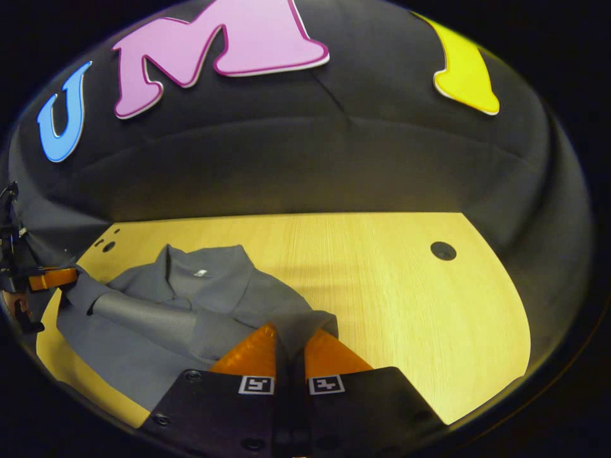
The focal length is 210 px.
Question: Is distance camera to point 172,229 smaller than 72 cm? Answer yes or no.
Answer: yes

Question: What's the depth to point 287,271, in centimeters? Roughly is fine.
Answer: Its depth is about 31 cm.

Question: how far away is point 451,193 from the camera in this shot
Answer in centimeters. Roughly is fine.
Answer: Roughly 35 cm from the viewpoint.

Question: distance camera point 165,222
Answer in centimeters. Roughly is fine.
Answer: Estimated at 45 cm.

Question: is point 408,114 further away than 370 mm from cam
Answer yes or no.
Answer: no

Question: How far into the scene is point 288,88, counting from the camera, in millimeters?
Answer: It's about 215 mm away.

